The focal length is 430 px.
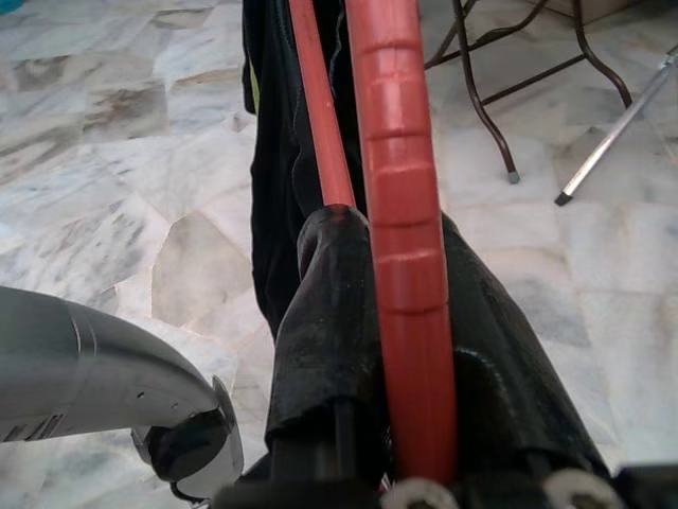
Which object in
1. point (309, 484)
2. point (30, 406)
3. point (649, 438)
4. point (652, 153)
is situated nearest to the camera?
point (309, 484)

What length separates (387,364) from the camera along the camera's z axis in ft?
0.206

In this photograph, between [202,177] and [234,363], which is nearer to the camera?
[234,363]

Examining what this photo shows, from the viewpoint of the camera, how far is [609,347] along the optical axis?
850 mm

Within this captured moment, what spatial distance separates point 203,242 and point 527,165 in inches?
36.62

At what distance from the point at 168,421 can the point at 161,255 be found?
80.5 centimetres

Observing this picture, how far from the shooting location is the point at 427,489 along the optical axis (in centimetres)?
6.5

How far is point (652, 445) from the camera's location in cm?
73.0

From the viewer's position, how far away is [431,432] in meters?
0.065

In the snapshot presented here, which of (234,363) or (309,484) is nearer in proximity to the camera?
(309,484)

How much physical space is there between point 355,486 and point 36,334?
0.913 feet

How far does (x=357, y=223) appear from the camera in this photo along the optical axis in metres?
0.090

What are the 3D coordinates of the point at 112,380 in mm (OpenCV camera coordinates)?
(-163, 95, 300)

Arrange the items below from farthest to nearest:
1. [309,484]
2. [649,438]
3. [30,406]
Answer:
1. [649,438]
2. [30,406]
3. [309,484]

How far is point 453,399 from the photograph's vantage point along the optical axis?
6.4cm

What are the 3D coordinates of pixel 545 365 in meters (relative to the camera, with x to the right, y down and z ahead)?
(0.033, 0.020, 0.070)

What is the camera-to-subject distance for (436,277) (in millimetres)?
61

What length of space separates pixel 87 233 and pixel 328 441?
1325 mm

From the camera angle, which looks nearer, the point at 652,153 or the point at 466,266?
the point at 466,266

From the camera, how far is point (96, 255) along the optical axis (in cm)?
112.4

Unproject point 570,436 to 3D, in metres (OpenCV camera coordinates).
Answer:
(0.037, 0.031, 0.069)

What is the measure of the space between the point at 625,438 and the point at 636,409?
0.062m

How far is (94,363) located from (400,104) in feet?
0.983
